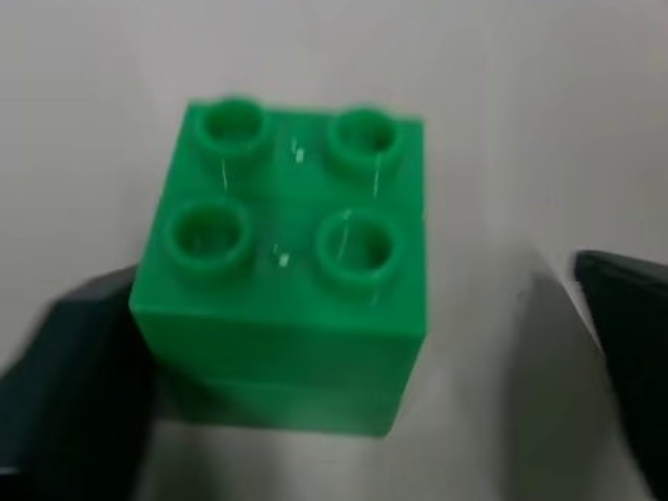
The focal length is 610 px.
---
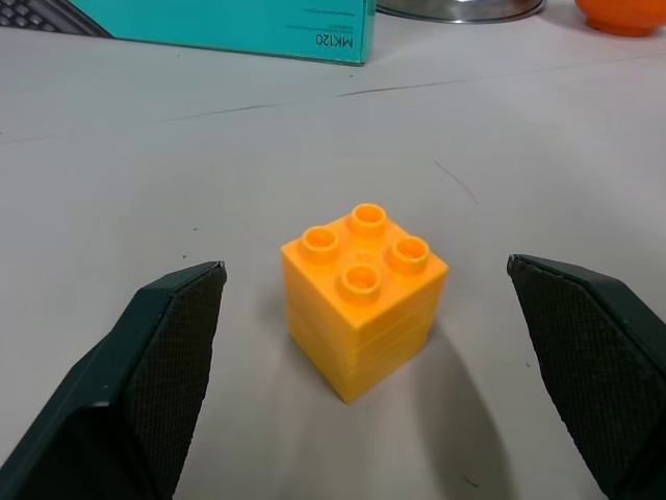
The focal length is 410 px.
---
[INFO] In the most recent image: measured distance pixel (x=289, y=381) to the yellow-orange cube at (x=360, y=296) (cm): 3.9
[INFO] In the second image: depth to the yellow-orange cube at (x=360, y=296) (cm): 9.0
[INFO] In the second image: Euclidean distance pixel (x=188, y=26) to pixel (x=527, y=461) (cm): 29.1
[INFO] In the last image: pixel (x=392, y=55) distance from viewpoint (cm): 28.1
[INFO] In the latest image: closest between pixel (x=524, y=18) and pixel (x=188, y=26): pixel (x=188, y=26)
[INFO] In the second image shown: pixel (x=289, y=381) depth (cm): 11.3
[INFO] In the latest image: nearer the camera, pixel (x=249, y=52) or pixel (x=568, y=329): pixel (x=568, y=329)
